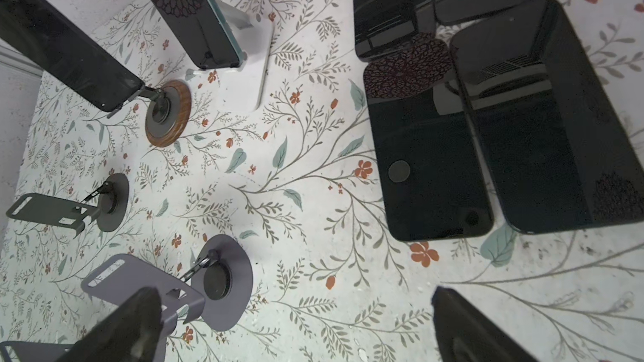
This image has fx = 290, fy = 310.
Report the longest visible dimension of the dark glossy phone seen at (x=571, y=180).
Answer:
My estimate is 14.6 centimetres.
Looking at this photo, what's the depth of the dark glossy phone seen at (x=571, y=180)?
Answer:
Around 17.5 centimetres.
